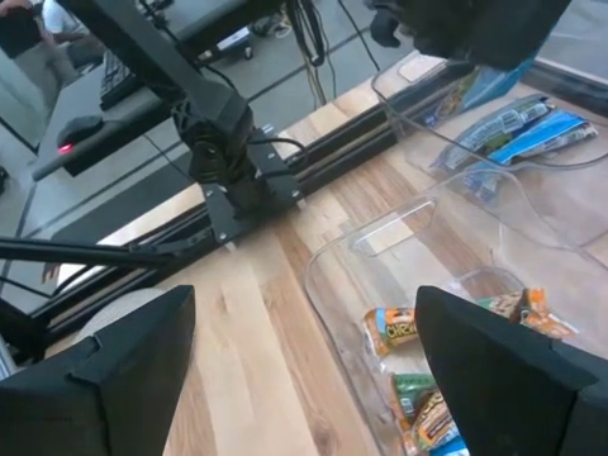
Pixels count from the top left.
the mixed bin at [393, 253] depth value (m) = 0.431
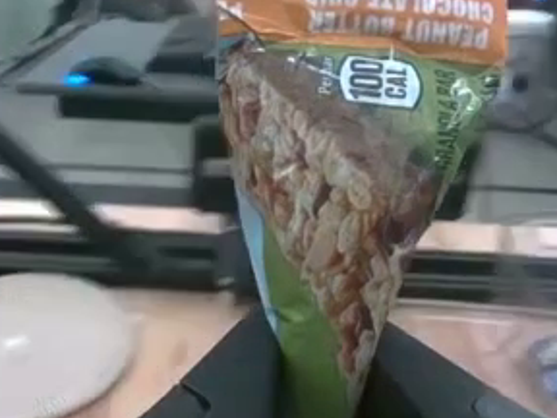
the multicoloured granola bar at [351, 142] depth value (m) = 0.083
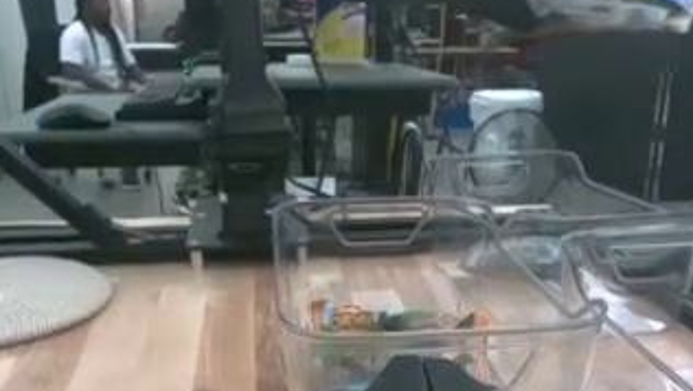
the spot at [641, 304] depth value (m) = 0.630
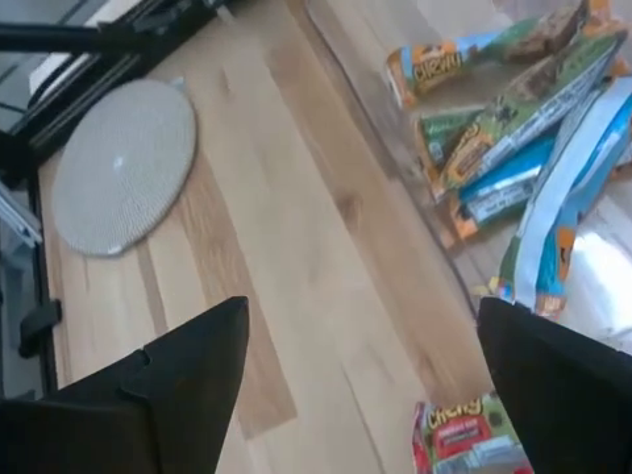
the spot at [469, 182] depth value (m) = 0.250
